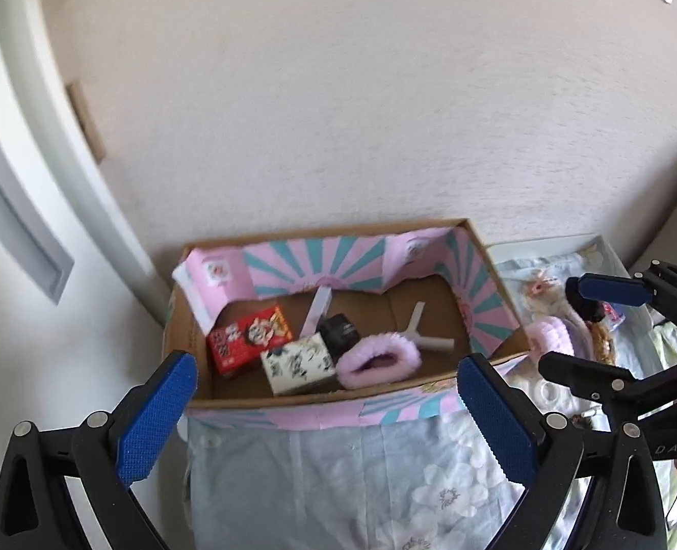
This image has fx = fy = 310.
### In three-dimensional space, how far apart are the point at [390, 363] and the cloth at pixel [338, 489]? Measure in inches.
Around 5.3 inches

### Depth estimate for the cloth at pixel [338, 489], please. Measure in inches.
Around 9.9 inches

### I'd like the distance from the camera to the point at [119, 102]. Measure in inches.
Around 7.2 inches

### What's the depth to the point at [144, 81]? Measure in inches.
Around 6.9 inches

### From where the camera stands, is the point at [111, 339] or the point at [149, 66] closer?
The point at [149, 66]

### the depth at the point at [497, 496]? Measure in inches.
Around 9.1 inches

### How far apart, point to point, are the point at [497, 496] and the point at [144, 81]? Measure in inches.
Around 19.5 inches

